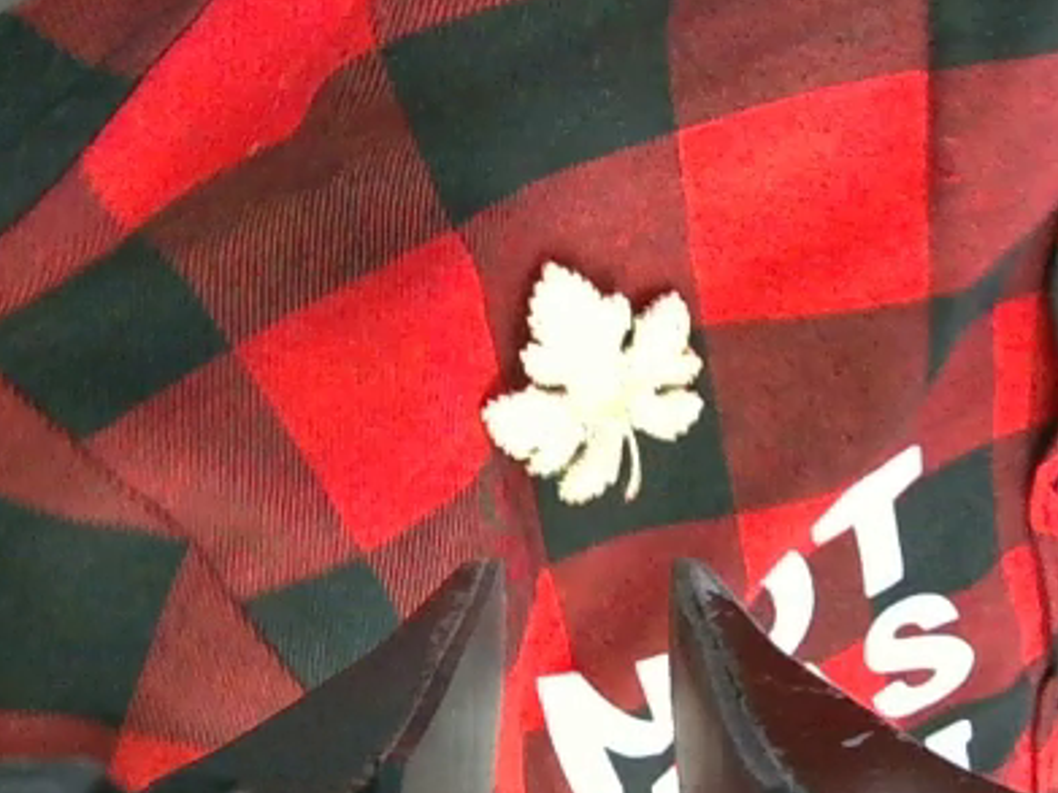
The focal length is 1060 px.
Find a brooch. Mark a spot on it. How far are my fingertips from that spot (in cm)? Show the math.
Where the fingertips would meet: pixel (580, 587), depth ≈ 14.9 cm
Brooch: pixel (596, 382), depth ≈ 18.1 cm
Forward = object depth - fingertip depth = 18.1 - 14.9 = 3.2 cm
Right of the fingertips ≈ 0.3 cm
Down from the fingertips ≈ -3.1 cm
Distance = sqrt(forward^2 + right^2 + down^2) = sqrt(3.2^2 + 0.3^2 + (-3.1)^2) = 4.5 cm
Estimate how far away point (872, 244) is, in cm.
17.2
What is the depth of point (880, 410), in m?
0.203
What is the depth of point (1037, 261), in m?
0.211
